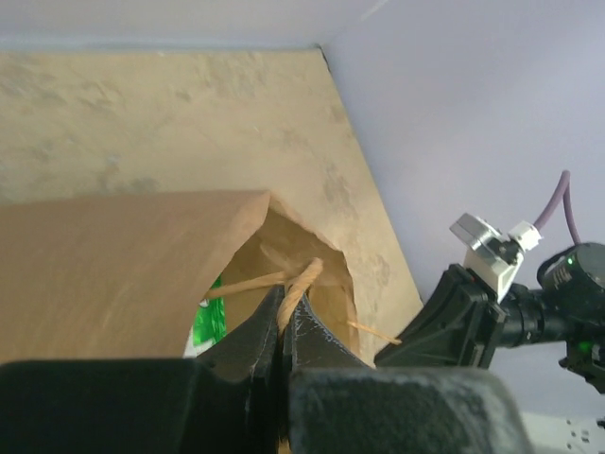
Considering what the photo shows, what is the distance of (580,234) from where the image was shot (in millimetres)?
682

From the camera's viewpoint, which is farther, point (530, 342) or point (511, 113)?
point (511, 113)

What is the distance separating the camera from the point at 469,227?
33.6cm

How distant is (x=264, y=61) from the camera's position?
694 millimetres

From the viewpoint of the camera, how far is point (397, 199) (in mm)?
892

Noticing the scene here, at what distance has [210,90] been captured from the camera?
593 mm

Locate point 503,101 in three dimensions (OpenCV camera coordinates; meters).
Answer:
(0.372, -0.244, 0.691)

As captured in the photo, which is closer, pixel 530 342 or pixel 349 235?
pixel 530 342

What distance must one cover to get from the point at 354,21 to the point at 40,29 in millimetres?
606

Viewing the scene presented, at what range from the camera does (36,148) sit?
40.6 cm

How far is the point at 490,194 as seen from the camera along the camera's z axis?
0.760 metres

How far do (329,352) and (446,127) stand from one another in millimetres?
784

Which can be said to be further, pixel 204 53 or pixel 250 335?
pixel 204 53

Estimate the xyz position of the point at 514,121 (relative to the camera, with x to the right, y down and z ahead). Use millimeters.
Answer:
(393, -206, 690)

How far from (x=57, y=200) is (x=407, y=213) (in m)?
0.710

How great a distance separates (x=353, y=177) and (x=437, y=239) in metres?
0.252

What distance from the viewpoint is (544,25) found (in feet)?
2.030

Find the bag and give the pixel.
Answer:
(114, 256)
